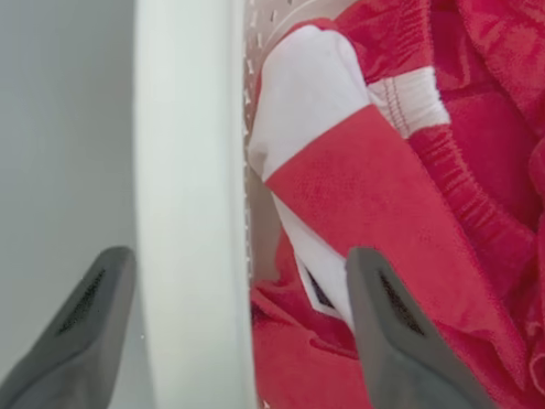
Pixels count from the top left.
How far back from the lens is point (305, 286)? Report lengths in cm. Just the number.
15
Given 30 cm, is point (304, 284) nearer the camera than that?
yes
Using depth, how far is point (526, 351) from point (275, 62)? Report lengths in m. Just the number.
0.10
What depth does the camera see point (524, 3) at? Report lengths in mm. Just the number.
152
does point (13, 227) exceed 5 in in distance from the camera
yes
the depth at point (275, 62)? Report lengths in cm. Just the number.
16
